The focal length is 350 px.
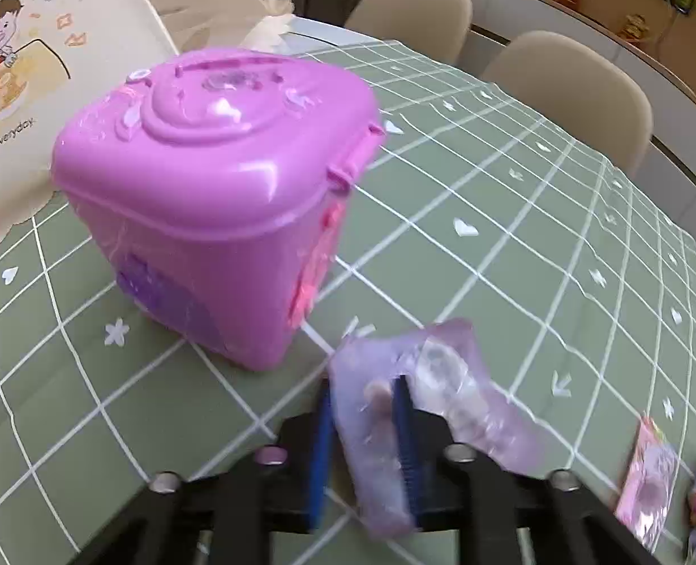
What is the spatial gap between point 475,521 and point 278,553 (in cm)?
7.8

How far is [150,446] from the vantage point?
105mm

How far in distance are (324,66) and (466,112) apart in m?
0.269

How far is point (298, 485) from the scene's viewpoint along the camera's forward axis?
0.226 ft

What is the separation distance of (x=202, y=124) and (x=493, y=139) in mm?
287

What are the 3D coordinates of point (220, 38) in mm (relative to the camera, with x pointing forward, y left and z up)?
(290, 139, 267)

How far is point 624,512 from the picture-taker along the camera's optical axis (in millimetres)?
96

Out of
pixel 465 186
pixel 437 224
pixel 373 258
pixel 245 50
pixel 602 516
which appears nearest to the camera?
pixel 602 516

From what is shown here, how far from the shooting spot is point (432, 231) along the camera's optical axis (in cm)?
19.2

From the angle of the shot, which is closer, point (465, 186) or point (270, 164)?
point (270, 164)

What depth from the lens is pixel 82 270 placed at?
0.472ft

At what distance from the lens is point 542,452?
12.3 centimetres

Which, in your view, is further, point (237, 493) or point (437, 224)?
point (437, 224)

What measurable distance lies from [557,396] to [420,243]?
0.355 ft

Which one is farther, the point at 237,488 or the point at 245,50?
the point at 245,50

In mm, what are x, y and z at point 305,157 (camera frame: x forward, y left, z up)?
(69, 9, 26)

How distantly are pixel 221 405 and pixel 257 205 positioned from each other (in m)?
0.089

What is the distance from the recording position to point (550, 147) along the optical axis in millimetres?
306

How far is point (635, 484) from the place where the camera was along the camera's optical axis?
0.107 m

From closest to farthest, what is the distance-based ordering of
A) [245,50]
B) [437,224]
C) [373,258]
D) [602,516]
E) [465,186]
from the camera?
[602,516], [245,50], [373,258], [437,224], [465,186]

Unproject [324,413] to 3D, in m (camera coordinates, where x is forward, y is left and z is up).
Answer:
(0.099, 0.007, -0.039)

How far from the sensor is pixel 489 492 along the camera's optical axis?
0.197 feet

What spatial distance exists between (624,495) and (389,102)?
0.338 m
